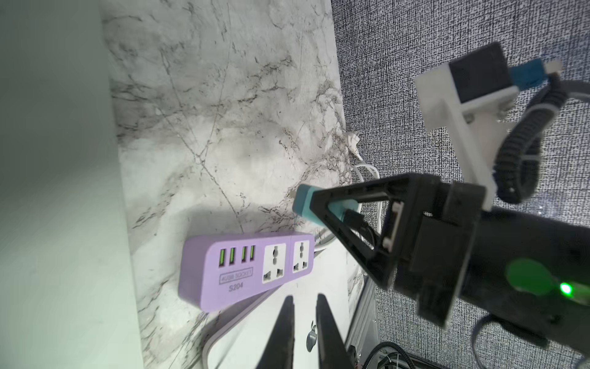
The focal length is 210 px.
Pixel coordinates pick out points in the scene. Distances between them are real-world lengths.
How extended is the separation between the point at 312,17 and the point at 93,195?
345 mm

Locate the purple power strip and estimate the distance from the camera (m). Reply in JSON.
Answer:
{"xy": [242, 274], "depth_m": 0.173}

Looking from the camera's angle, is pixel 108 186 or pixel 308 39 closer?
pixel 108 186

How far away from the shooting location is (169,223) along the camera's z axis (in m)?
0.15

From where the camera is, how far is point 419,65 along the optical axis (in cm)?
40.7

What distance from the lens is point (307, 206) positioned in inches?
7.15

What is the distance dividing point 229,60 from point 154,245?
157 mm

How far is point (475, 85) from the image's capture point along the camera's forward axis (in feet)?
0.42

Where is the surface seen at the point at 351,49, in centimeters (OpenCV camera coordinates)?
(10.9, -28.5, 45.3)

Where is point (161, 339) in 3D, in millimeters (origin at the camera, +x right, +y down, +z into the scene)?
(-98, 99, 145)

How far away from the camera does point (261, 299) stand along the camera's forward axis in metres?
0.22

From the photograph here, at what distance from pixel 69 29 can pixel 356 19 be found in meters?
0.47

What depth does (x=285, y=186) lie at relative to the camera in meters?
0.27

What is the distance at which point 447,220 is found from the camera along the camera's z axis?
0.11 metres

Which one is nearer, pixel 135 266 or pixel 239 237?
pixel 135 266

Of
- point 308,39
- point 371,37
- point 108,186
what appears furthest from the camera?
point 371,37

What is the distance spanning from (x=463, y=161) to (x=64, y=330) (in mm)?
230

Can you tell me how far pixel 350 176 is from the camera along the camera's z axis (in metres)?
0.47
